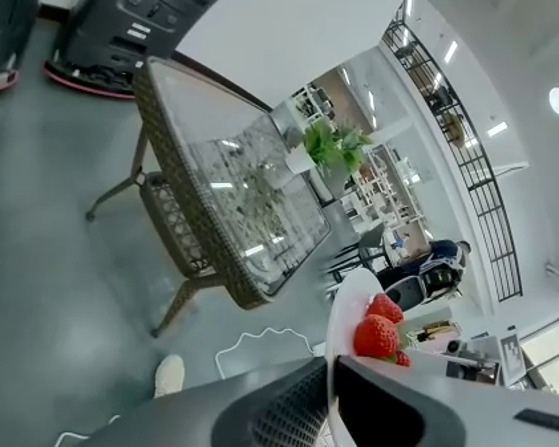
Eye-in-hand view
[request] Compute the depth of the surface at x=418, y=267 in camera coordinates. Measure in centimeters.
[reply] 145.3 centimeters
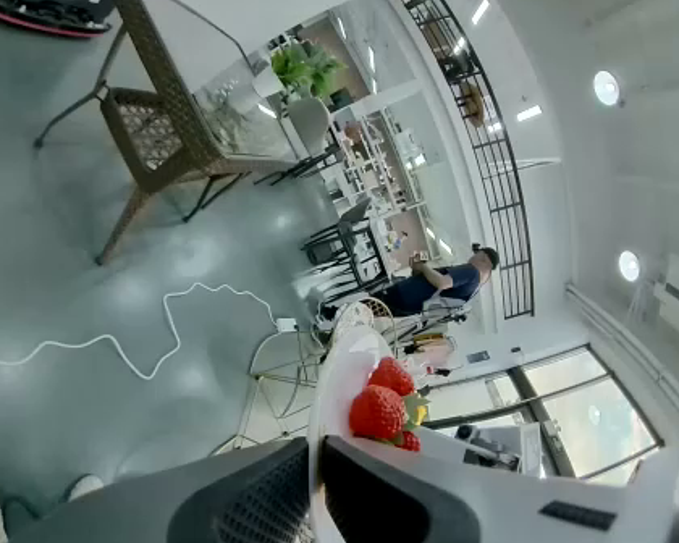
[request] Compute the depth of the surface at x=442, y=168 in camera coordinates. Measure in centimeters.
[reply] 474.1 centimeters
